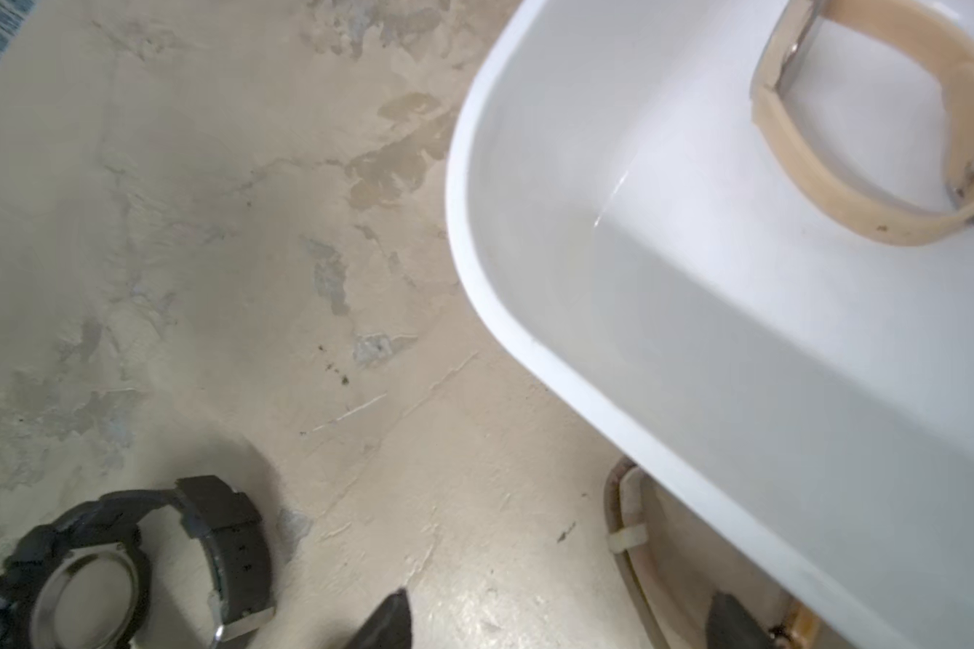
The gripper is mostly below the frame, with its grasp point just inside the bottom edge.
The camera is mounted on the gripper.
Sideways distance, fingertips to the black watch at [61, 618], in meters? No need to be exact. Digits only. Positive means right. -> -0.17
After a 0.03 meters push forward along its pointing axis, is the end effector still shy of the black watch at [61, 618]? -> Yes.
